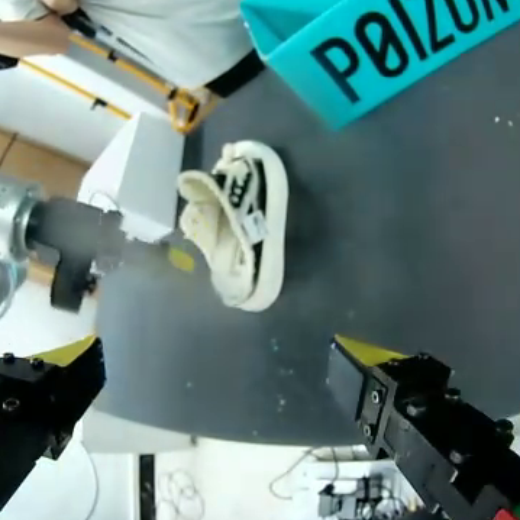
distance from camera to the shoebox = 226 millimetres
the shoe depth = 366 millimetres
distance the shoebox located at (x=391, y=7) to the shoe located at (x=241, y=226) = 323 millimetres
the shoe est. width = 144 millimetres
